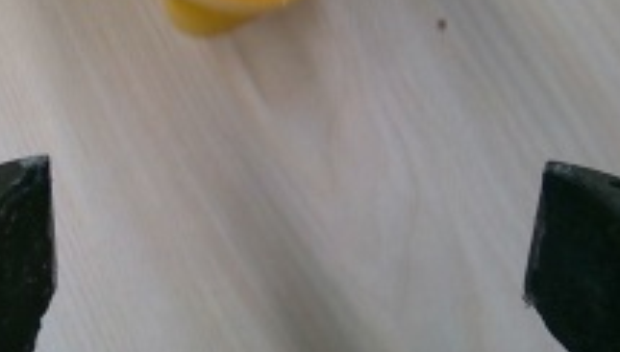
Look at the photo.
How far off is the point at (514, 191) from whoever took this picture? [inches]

Roughly 7.7 inches from the viewpoint.

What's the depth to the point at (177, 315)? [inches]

7.1 inches from the camera.

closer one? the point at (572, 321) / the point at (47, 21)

The point at (572, 321) sits closer.

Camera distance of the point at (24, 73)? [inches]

7.4 inches from the camera.

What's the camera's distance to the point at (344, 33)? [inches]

The camera is 7.8 inches from the point at (344, 33).

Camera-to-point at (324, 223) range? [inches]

I'd say 7.4 inches.

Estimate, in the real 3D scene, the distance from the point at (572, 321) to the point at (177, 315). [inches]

Around 4.6 inches, point to point.

